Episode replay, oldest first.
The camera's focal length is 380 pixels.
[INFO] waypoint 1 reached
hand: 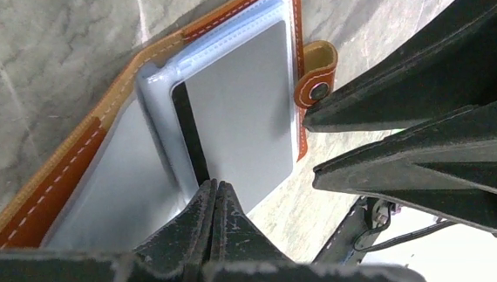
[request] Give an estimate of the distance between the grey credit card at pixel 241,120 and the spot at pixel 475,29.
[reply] roughly 9 centimetres
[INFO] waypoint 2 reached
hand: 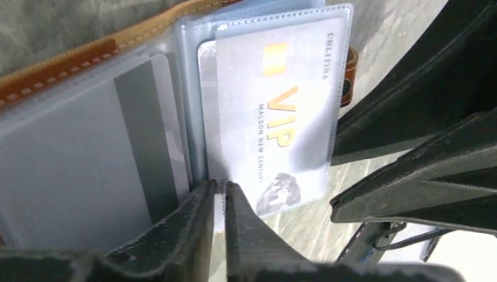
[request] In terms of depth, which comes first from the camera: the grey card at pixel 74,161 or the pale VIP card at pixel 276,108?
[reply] the grey card
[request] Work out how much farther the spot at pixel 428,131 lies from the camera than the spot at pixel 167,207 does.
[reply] roughly 5 centimetres
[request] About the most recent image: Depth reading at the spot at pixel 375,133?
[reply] roughly 17 centimetres
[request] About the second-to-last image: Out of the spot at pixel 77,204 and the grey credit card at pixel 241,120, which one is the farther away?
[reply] the grey credit card at pixel 241,120
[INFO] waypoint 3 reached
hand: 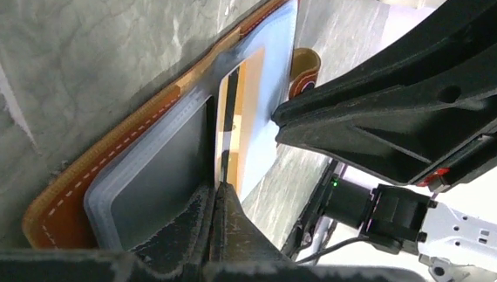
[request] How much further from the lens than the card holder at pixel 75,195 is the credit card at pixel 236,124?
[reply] roughly 7 centimetres
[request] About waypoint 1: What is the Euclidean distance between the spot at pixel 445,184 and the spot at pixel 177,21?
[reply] roughly 12 centimetres
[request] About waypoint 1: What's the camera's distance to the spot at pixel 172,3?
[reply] roughly 12 centimetres
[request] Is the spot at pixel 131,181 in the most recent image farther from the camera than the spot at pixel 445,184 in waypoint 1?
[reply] no
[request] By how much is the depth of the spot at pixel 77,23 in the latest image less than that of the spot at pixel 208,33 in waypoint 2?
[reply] 3 centimetres
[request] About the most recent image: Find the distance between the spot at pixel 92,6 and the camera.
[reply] roughly 8 centimetres
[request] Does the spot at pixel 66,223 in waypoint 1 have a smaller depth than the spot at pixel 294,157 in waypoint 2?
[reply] yes
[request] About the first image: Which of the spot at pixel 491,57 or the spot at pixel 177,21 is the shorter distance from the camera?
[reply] the spot at pixel 177,21
